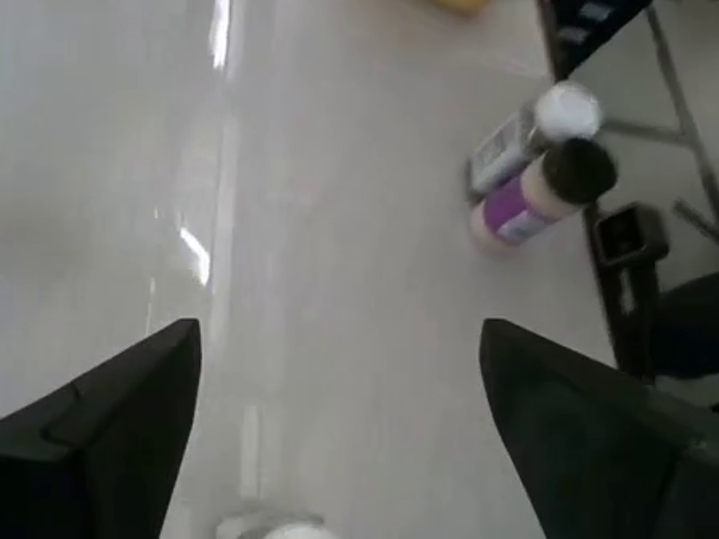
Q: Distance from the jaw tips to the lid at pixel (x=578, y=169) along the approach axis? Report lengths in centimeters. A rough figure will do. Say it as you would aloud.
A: twenty-five centimetres
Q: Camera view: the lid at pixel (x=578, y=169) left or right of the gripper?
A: right
